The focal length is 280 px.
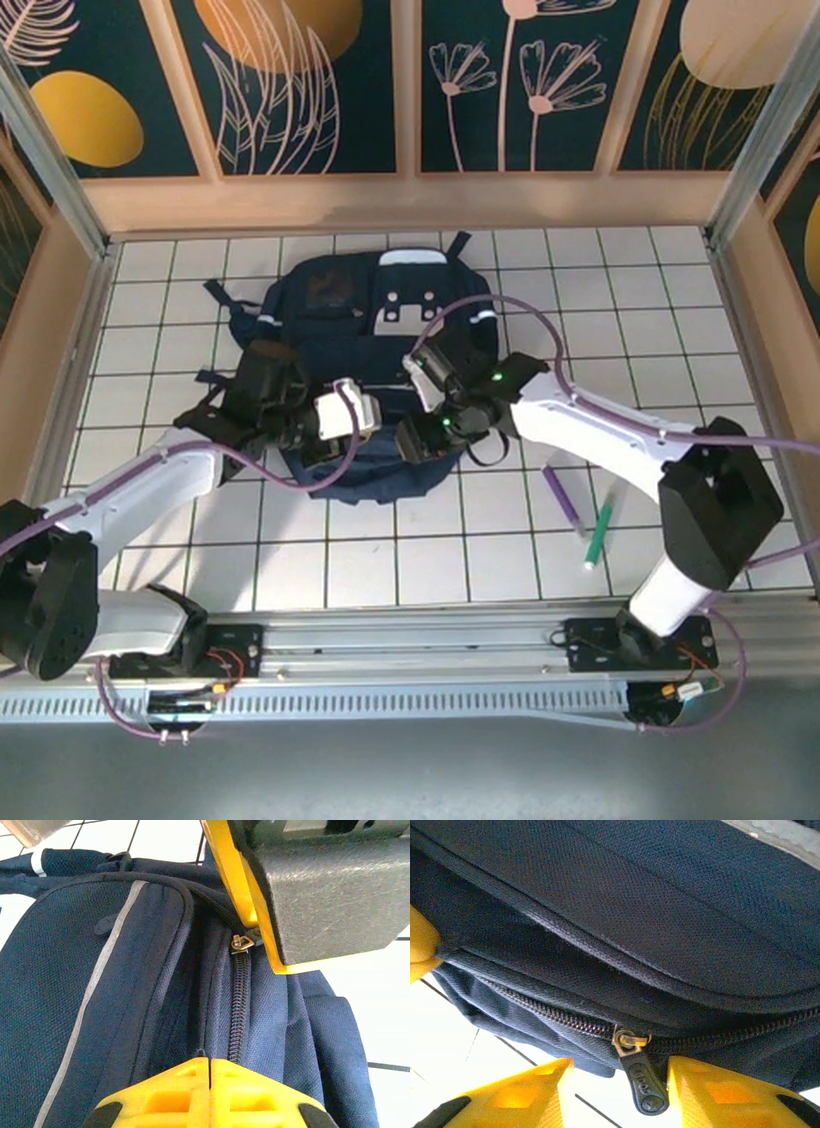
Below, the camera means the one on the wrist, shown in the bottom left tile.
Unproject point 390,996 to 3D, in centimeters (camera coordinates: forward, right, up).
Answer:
(20.6, 13.8, -1.7)

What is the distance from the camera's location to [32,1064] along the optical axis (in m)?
0.152

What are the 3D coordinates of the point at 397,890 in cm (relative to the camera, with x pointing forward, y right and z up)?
(7.2, 5.0, 2.2)

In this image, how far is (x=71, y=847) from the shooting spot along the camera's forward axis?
1.306 feet

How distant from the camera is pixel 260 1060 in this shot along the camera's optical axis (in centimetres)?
11.9

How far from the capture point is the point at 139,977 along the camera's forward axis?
0.138 m

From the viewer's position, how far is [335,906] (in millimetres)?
72

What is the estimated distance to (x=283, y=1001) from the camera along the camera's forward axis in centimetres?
13.3

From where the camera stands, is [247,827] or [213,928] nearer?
[247,827]

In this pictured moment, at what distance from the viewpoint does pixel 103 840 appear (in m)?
0.384

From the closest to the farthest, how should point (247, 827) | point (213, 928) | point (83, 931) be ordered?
point (247, 827) → point (213, 928) → point (83, 931)

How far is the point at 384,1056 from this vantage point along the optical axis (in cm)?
19.2

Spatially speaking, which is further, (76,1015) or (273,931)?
(76,1015)

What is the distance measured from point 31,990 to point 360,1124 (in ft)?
0.630

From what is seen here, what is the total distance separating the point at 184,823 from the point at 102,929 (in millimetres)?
251

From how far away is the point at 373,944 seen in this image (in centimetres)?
8.9

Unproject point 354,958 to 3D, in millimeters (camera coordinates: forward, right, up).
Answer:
(93, 50, 5)

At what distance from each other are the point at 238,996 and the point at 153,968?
0.137ft

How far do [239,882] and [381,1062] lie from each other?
0.522ft

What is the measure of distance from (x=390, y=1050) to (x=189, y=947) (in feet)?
0.526

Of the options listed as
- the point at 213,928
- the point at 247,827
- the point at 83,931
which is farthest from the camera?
the point at 83,931

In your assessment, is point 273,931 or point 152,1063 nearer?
point 273,931
